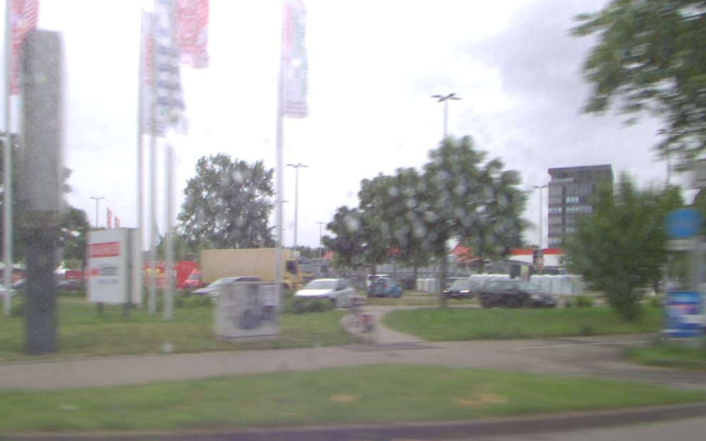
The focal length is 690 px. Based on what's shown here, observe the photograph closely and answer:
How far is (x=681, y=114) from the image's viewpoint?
17219 millimetres

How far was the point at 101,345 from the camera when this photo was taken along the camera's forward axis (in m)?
13.3

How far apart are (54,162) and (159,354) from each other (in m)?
3.85

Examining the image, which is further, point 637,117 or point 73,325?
point 637,117

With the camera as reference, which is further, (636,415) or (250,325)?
(250,325)

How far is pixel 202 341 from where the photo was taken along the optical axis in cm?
1389

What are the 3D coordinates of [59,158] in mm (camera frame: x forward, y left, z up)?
(10884, 4778, 975)

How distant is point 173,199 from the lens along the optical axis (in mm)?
18462

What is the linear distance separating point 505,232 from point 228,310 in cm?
1753

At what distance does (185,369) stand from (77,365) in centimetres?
183

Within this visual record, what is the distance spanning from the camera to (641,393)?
885 cm

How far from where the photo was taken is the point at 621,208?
23161 mm

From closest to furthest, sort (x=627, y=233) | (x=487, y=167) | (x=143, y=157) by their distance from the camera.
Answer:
(x=627, y=233)
(x=143, y=157)
(x=487, y=167)

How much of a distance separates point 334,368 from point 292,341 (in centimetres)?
471

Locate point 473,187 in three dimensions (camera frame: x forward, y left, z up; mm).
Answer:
(28880, -4876, 1256)

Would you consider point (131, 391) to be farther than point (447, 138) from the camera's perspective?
No

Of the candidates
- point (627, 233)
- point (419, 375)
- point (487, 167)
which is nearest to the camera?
point (419, 375)

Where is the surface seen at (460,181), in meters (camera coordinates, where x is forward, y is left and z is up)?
(27.69, -4.16, 1.45)

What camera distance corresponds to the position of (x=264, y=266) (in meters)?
50.4

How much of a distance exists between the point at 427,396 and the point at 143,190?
834 inches

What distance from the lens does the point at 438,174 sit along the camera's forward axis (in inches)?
1101

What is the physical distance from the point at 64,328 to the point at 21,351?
2108mm

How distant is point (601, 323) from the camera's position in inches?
950
